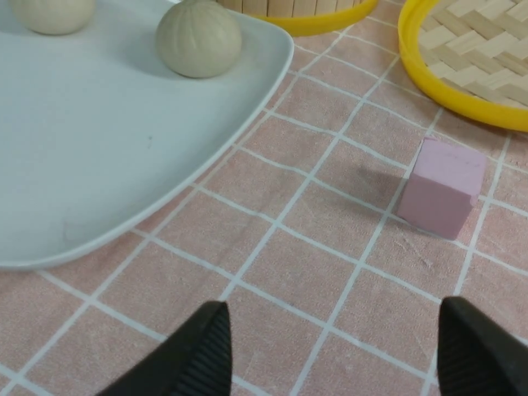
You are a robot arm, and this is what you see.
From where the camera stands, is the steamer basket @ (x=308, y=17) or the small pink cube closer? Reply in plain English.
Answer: The small pink cube is the nearer one.
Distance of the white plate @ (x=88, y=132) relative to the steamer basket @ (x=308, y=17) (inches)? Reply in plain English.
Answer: About 7 inches apart.
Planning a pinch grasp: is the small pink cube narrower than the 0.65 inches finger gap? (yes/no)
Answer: No.
